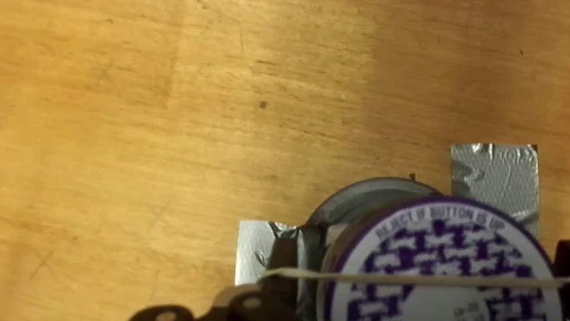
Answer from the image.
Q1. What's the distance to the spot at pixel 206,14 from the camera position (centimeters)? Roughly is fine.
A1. 28cm

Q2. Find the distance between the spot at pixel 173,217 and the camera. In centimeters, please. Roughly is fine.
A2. 27cm

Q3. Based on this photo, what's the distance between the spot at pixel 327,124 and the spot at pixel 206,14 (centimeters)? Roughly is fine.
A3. 9cm

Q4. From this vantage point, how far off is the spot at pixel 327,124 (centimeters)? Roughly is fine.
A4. 27cm

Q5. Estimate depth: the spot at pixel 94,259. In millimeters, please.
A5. 268mm

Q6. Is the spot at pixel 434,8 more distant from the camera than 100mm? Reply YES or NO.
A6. YES

